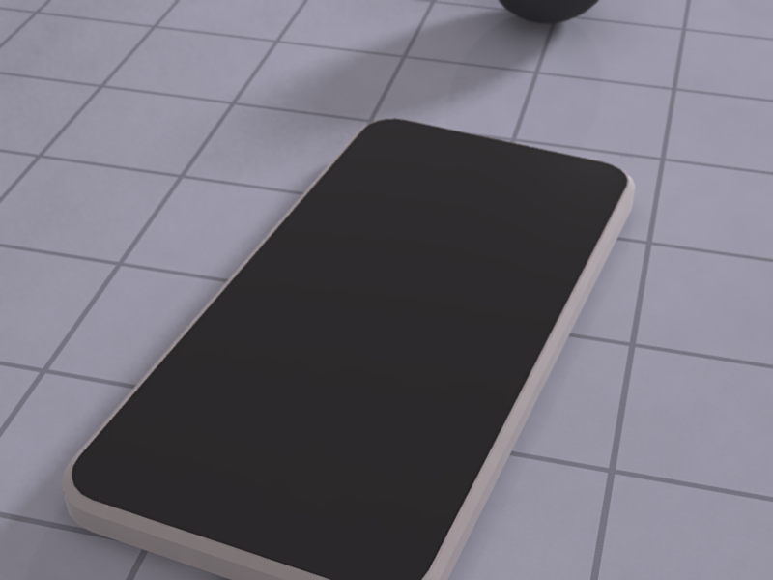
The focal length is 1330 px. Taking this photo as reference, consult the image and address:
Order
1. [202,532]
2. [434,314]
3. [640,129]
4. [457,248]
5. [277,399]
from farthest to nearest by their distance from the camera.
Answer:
[640,129] > [457,248] > [434,314] > [277,399] > [202,532]

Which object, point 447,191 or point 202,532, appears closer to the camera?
point 202,532

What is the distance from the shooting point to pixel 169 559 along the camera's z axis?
246mm

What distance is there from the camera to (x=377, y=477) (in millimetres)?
251

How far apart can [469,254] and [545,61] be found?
118 mm

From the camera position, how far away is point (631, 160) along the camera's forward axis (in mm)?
359

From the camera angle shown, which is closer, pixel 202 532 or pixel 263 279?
pixel 202 532

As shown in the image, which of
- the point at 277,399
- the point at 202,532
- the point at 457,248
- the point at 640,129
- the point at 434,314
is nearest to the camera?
the point at 202,532

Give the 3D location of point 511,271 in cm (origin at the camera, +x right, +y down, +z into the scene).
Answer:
(2.9, -0.4, 30.5)

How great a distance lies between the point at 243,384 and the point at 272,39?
0.574ft

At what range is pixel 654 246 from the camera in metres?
0.33

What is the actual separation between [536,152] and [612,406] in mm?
91

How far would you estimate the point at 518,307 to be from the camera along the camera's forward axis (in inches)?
11.56

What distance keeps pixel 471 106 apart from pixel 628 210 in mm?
70

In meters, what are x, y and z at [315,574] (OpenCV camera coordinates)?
(-0.012, 0.050, 0.232)

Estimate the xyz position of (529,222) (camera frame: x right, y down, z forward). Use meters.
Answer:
(0.034, -0.016, 0.320)

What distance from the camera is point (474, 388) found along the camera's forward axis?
0.892 feet

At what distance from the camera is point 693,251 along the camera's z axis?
1.068 feet

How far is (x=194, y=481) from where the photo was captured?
250mm

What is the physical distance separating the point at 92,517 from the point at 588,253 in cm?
13.1

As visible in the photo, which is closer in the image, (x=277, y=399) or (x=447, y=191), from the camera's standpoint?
(x=277, y=399)

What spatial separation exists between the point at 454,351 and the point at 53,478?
3.39 inches

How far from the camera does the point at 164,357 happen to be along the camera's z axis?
280mm
